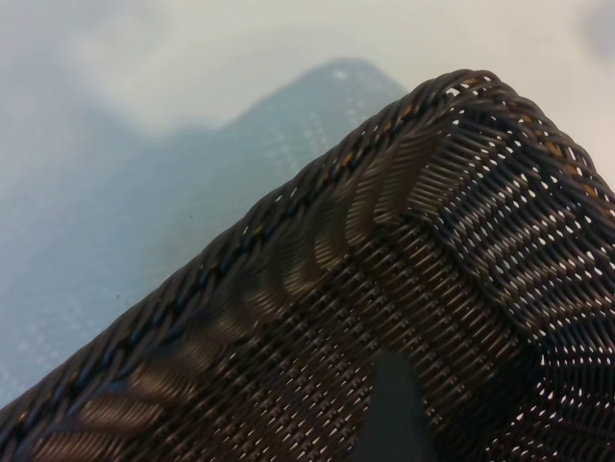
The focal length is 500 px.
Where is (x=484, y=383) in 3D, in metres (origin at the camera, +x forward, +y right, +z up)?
(0.270, 0.092, -0.089)

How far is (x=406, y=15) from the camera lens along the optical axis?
30.3cm

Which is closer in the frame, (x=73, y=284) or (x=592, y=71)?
(x=73, y=284)

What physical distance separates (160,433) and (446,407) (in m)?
0.145

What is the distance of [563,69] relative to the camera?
320 mm

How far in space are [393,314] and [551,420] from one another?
0.308 ft

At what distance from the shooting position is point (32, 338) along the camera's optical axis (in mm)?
236

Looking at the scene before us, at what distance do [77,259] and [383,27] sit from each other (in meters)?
0.214

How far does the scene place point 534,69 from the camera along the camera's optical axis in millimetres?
316

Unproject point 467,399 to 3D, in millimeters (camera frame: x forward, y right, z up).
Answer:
(267, 82, -97)

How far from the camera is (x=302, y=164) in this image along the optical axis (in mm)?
275

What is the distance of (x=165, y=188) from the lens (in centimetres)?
25.9

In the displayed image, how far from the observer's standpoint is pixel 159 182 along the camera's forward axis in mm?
258

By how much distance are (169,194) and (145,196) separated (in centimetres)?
1.2

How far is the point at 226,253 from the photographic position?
164mm

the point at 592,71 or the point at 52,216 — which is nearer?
the point at 52,216

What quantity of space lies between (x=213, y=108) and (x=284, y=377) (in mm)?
147

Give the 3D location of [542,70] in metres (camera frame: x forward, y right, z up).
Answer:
(0.317, 0.145, 0.093)

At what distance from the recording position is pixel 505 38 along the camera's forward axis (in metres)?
0.315

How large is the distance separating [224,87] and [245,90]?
0.038ft
